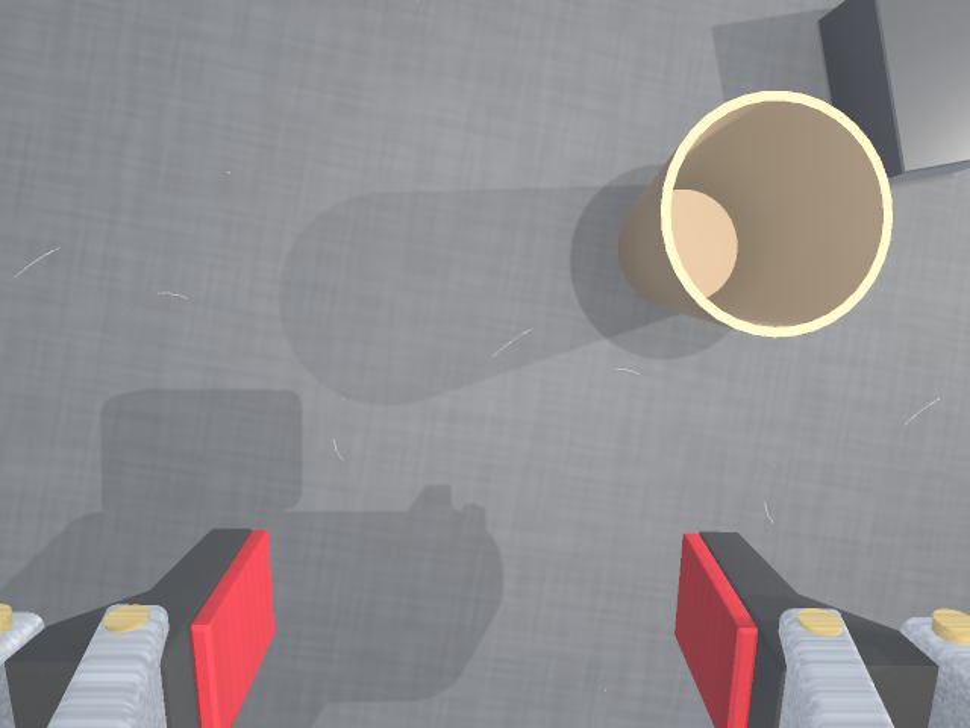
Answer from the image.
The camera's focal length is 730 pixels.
(1) Camera-to-cup range? No need to be exact.
Solution: 0.28 m
(2) How far left/right must the TCP travel to sit in line with the cup? No need to be exact.
Solution: 0.11 m to the right
(3) Along the gripper's pointing direction, would the block lie beyond a 0.38 m advance?
Solution: no
(4) 0.2 m forward along the gripper axis — would that still leave it short of pixel x=300, y=405?
Solution: no
(5) how about the cup, up or down from the tool axis in the gripper cam?
Solution: up
